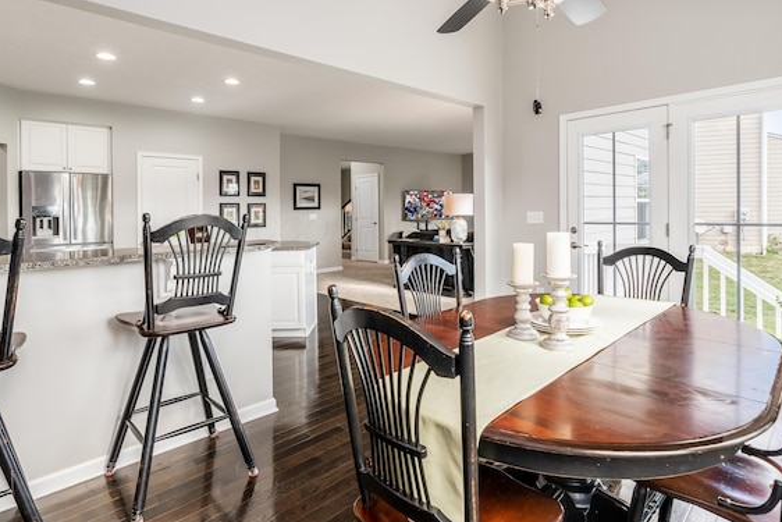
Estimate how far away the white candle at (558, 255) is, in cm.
161.7
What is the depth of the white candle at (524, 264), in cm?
168.7
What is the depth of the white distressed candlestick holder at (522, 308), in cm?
167.3
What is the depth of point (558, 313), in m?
1.535
